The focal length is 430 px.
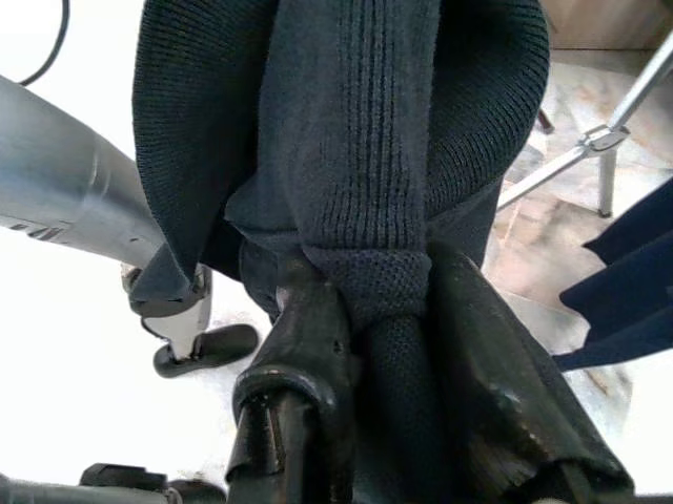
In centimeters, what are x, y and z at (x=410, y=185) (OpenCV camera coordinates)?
(1.2, -1.0, 6.8)

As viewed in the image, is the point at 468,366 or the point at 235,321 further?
the point at 235,321

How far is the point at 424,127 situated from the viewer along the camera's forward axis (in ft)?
0.224

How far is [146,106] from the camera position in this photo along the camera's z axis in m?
0.097

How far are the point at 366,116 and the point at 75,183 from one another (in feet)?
0.866

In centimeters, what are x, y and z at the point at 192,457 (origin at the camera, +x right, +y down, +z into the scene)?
(-24.5, 35.7, 72.0)

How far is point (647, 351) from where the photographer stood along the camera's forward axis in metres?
0.586

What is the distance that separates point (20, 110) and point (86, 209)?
7.0 cm

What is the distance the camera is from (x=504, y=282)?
89.6 cm

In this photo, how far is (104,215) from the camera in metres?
0.295

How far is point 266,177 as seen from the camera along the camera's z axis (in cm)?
11.1

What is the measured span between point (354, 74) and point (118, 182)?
27.8 centimetres

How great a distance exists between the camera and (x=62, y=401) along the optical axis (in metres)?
0.757

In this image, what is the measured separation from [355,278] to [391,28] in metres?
0.038

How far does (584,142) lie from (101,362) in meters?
0.989

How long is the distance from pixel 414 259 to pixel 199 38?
64mm

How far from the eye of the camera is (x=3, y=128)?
22.3 cm

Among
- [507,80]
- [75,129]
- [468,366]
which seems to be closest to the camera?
[468,366]

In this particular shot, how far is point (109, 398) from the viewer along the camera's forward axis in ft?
2.486

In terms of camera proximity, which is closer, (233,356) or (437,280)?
(437,280)

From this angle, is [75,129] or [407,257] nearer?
[407,257]

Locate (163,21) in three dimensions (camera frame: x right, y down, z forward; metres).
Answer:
(-0.034, -0.045, 0.083)

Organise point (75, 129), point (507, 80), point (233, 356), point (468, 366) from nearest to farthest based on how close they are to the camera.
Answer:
1. point (468, 366)
2. point (507, 80)
3. point (75, 129)
4. point (233, 356)
